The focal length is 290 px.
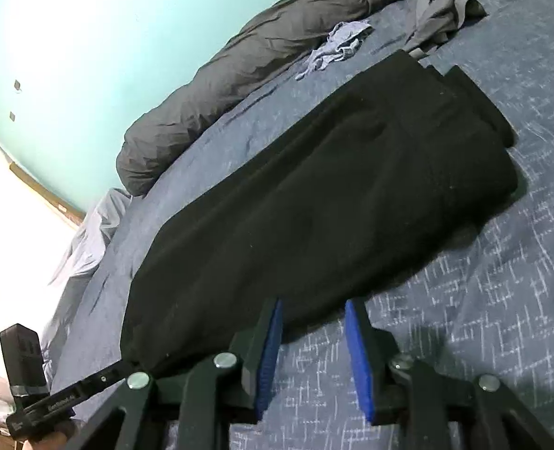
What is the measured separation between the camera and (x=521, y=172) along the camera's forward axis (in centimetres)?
12.8

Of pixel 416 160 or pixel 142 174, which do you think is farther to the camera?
pixel 142 174

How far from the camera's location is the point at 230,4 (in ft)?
2.833

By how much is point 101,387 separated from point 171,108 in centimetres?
97.1

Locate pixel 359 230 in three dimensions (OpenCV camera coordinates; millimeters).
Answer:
(48, 3, 165)

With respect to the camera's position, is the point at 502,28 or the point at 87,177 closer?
the point at 502,28

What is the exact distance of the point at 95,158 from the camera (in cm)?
146.1

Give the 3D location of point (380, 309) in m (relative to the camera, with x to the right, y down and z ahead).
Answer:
(0.061, 0.050, 0.159)

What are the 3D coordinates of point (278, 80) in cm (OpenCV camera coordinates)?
(-0.4, -39.4, 72.5)

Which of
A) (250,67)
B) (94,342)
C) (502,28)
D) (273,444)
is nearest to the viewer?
(273,444)

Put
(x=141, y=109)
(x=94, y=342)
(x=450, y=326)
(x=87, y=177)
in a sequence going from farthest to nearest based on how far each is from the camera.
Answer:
(x=87, y=177) → (x=141, y=109) → (x=94, y=342) → (x=450, y=326)

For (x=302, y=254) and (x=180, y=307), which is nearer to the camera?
(x=302, y=254)

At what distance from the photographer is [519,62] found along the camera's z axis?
16.5 cm

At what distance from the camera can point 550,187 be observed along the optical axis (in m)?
0.108

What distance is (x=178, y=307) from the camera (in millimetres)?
248

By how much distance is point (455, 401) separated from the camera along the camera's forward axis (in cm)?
5.5

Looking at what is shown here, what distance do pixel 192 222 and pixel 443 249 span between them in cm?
26.5

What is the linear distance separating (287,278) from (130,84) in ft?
4.529

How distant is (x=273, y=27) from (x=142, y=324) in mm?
842

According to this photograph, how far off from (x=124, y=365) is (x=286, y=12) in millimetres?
915

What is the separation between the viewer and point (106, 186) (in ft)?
5.280

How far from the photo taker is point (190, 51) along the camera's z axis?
1.016 meters

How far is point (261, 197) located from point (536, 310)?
0.747ft
